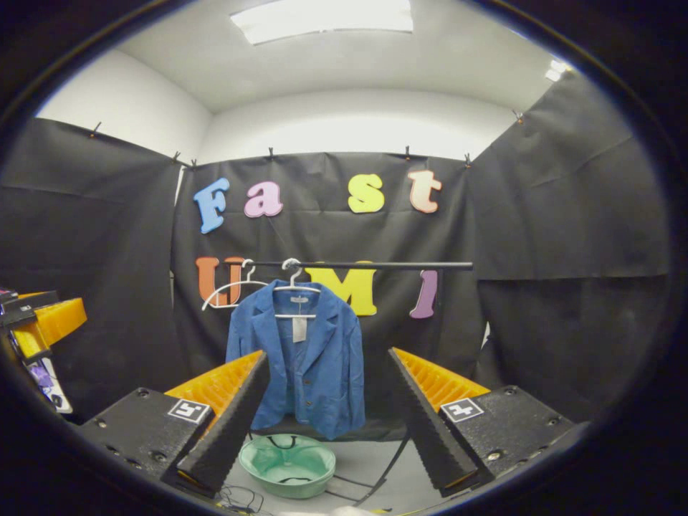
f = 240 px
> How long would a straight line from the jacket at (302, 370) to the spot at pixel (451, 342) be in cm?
About 83.7 cm.
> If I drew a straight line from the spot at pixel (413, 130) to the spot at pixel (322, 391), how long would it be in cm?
Roughly 204.3 cm.
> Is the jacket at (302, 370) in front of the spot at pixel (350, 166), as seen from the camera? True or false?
True
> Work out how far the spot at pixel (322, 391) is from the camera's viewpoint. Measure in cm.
62.9 cm or so.
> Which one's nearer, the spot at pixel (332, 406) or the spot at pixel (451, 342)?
The spot at pixel (332, 406), by the look of it.
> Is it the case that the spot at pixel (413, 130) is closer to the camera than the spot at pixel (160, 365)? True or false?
False
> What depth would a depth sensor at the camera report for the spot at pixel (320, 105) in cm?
Close to 165.5 cm.
